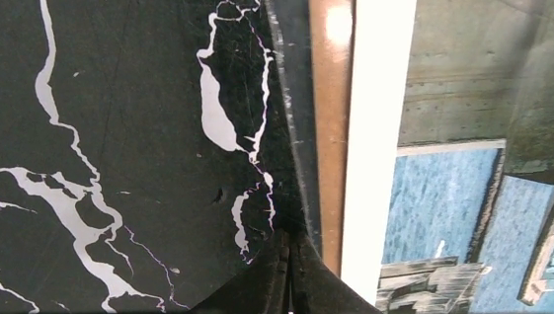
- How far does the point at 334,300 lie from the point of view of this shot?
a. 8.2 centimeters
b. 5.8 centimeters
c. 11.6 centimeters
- a
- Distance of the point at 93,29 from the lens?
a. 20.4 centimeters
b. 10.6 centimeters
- b
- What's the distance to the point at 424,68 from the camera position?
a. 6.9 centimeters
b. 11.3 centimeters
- b
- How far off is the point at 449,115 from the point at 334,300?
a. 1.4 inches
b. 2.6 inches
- b
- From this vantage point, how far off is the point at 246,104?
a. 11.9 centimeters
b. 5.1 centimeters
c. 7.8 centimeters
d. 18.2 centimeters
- a
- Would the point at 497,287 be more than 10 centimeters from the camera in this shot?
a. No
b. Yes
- b
